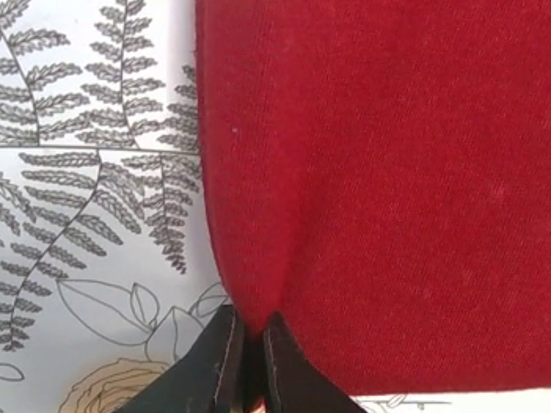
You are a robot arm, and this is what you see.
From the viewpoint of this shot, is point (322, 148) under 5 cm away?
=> no
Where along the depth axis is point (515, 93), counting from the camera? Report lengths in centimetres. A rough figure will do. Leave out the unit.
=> 14
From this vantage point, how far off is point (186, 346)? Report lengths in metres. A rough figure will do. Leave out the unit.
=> 0.15
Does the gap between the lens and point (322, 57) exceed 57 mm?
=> yes
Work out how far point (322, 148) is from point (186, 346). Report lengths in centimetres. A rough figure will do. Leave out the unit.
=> 6
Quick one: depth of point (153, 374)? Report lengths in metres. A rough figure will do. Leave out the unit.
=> 0.15
